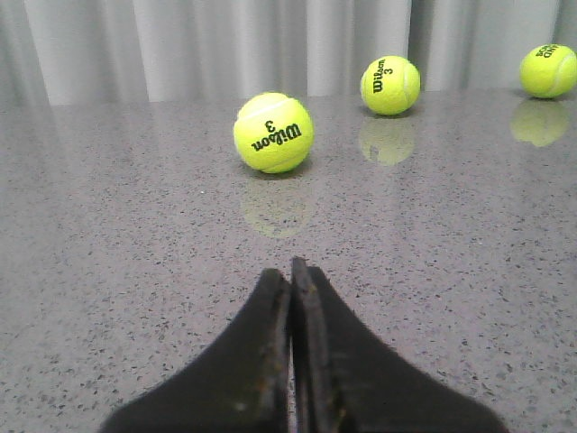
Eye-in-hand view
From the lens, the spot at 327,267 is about 10.2 inches away.
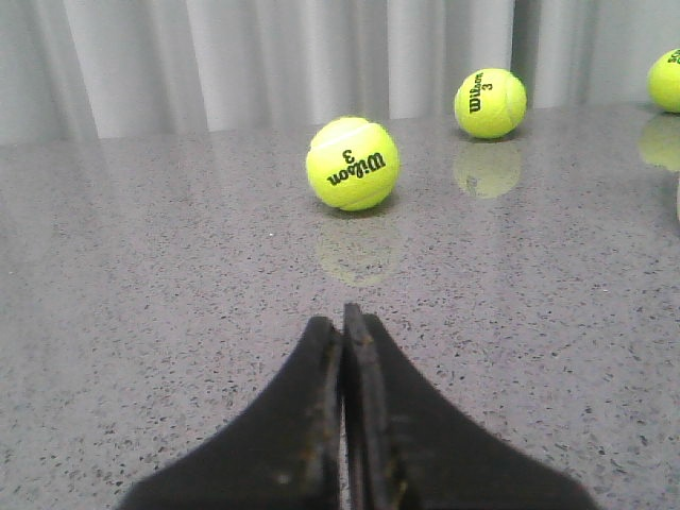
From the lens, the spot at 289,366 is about 3.8 inches away.
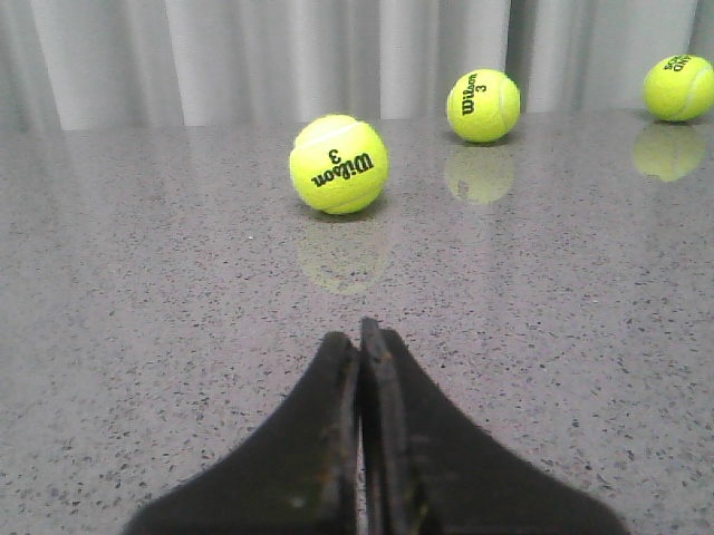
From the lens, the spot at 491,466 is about 2.7 inches away.
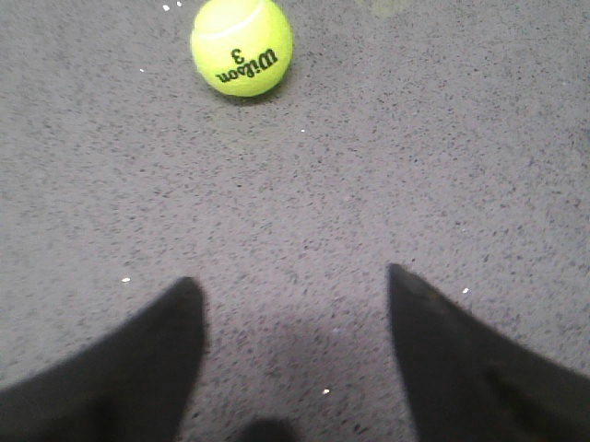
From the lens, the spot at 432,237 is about 10.6 inches away.
